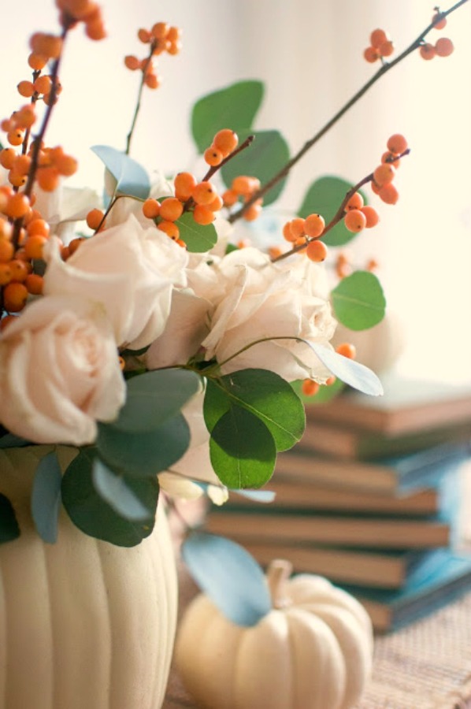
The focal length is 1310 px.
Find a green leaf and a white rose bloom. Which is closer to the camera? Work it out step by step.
Green leaf: pixel (261, 402), depth: about 67.6 cm
White rose bloom: pixel (123, 277), depth: about 58.8 cm
Compare the depths: 58.8 < 67.6
Answer: white rose bloom
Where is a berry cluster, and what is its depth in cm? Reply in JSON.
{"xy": [389, 169], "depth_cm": 65.9}
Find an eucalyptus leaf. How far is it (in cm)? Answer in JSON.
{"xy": [99, 509], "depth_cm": 64.6}
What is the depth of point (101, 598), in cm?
65.7
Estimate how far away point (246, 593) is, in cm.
75.0
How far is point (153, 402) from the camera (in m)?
0.600
